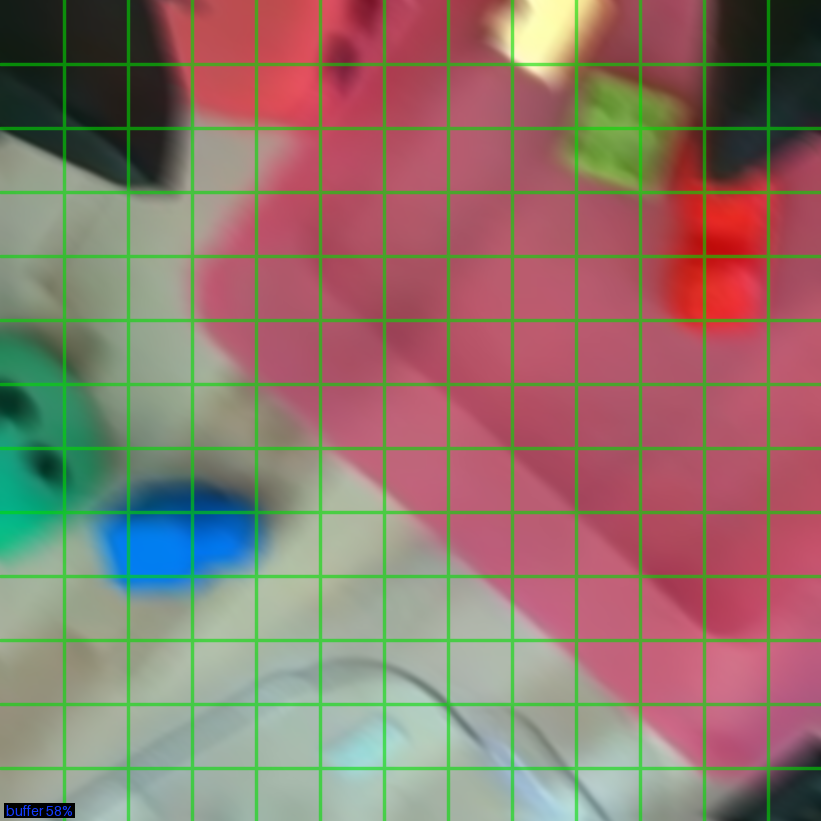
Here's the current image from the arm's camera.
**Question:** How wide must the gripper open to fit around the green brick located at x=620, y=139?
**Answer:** 1.3 in

